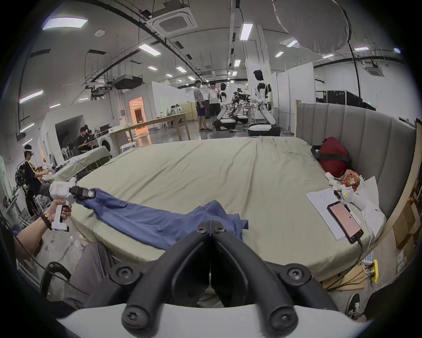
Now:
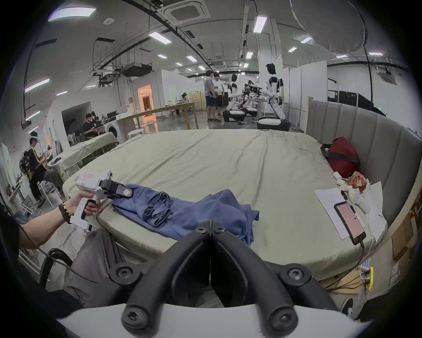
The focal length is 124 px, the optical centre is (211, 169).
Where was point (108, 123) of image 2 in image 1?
[101, 137]
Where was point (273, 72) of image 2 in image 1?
[261, 78]
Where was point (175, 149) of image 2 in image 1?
[166, 161]
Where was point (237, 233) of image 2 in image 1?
hidden
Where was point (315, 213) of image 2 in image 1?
[307, 216]
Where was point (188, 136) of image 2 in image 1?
[178, 148]
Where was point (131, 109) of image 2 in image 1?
[123, 121]
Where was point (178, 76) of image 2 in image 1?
[169, 87]
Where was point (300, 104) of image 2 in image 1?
[289, 108]
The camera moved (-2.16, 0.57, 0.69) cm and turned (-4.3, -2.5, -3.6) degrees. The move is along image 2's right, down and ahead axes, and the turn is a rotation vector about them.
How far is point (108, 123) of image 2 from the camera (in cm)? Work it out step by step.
Match in image 1: (101, 137)
Lens distortion: too large to triangulate
Depth ≈ 218.1 cm
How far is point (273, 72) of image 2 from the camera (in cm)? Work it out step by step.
Match in image 1: (261, 78)
Lens distortion: too large to triangulate
Depth ≈ 179.9 cm
